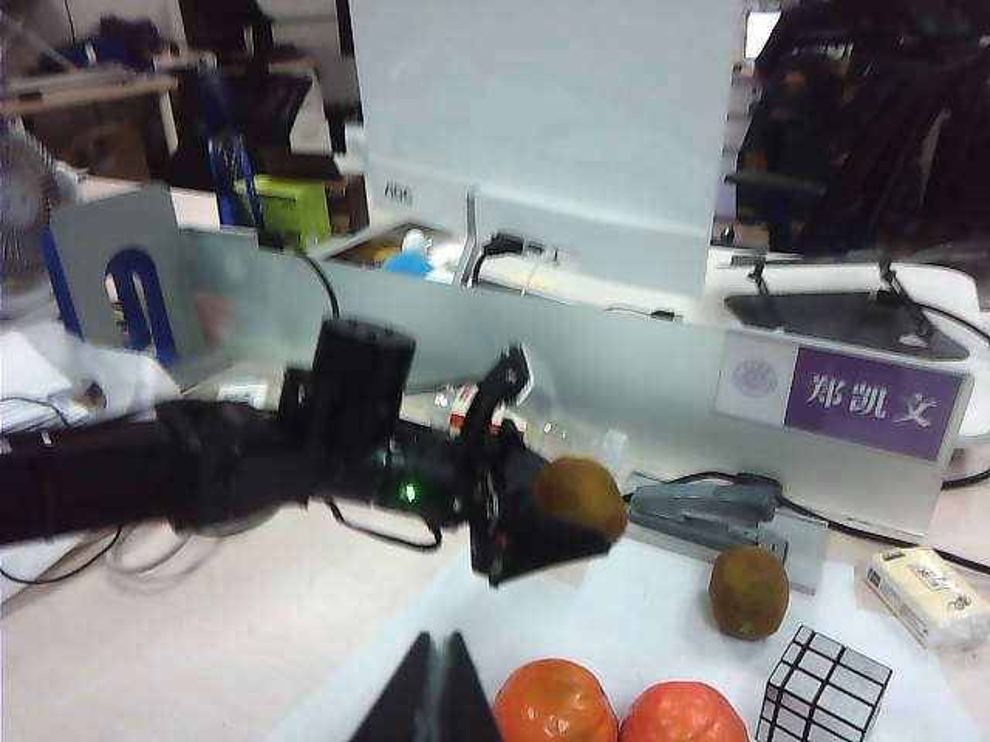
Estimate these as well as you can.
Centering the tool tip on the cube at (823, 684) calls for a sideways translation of 199 mm right.
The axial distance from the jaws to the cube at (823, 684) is 208 mm.
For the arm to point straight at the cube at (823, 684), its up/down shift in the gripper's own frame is 306 mm down.
